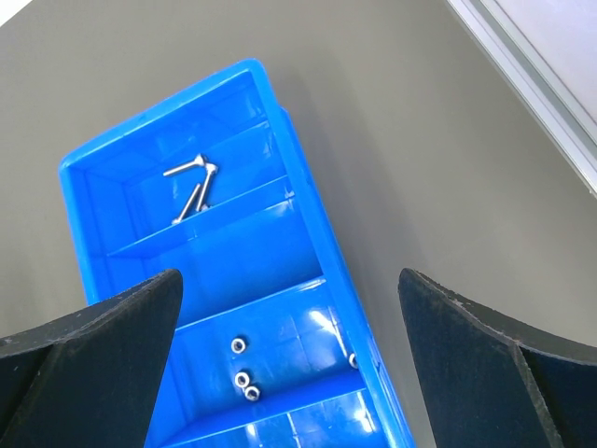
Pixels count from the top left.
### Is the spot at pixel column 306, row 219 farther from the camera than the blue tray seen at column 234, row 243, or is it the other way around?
The blue tray seen at column 234, row 243 is farther.

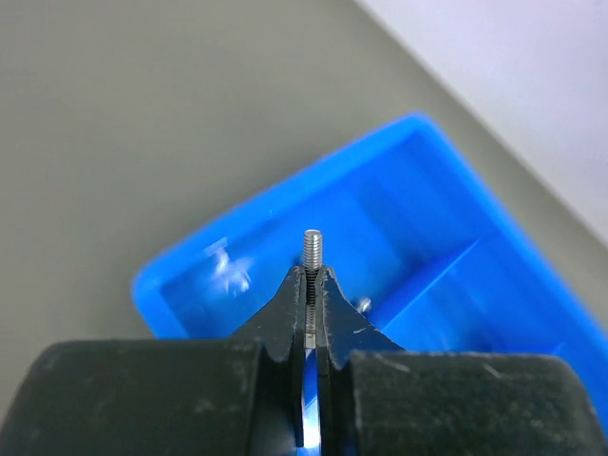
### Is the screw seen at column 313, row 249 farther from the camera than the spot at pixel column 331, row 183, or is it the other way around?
The spot at pixel column 331, row 183 is farther.

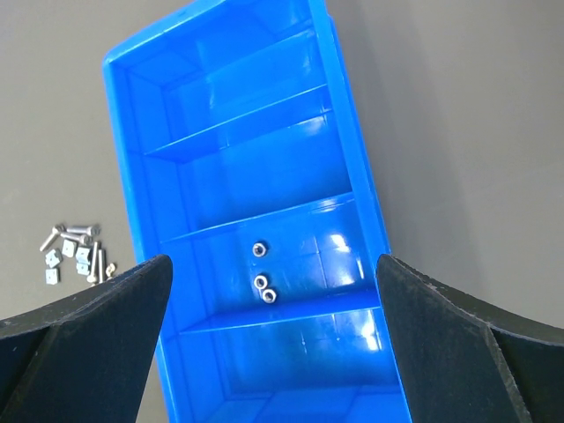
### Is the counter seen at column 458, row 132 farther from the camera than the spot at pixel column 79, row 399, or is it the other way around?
The counter seen at column 458, row 132 is farther.

